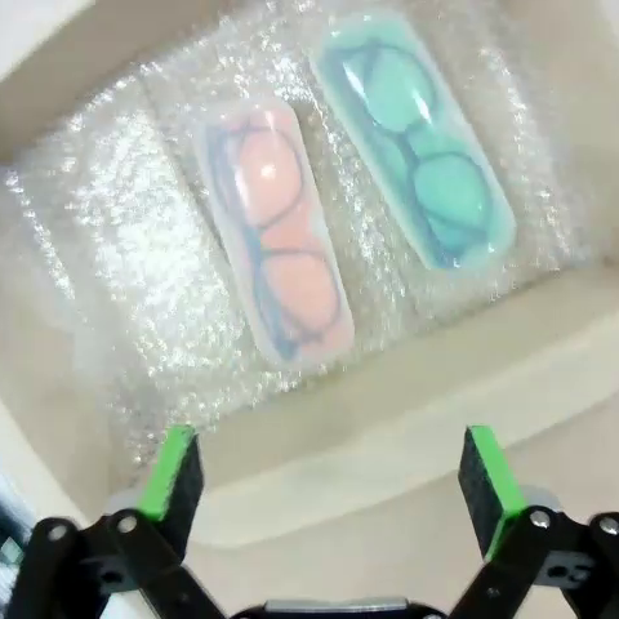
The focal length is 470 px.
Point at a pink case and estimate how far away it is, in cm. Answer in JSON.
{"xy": [274, 232], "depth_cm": 27.9}
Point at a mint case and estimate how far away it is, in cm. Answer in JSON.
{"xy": [415, 142], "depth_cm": 24.3}
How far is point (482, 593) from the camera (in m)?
0.074
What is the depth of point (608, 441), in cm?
33.8
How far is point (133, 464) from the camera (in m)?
0.289
